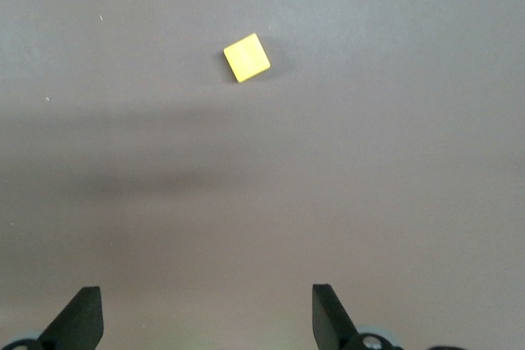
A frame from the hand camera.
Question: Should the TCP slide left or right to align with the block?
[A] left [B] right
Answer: [B] right

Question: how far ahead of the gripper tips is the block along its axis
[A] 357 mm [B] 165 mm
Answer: [A] 357 mm

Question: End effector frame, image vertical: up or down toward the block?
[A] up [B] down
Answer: [A] up

